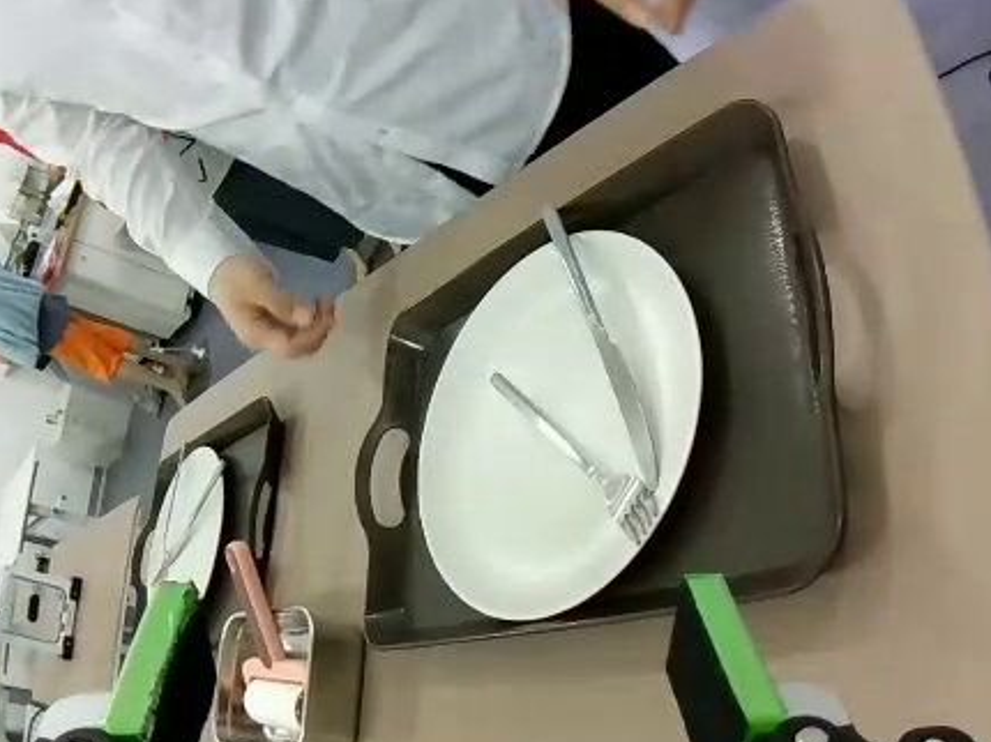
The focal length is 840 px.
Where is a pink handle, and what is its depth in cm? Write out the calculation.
Pixel: (238, 556)
Edges: (235, 543), (275, 661)
Apparent span = sqrt((275 - 235)^2 + (661 - 543)^2) = 125 px
Actual span: about 10.6 cm
Distance from the camera = focal length * actual span / apparent span = 840 * 10.6 / 125 = 71.2 cm
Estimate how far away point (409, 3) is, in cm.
66.1
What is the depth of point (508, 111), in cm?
75.4
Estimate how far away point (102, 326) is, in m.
4.223
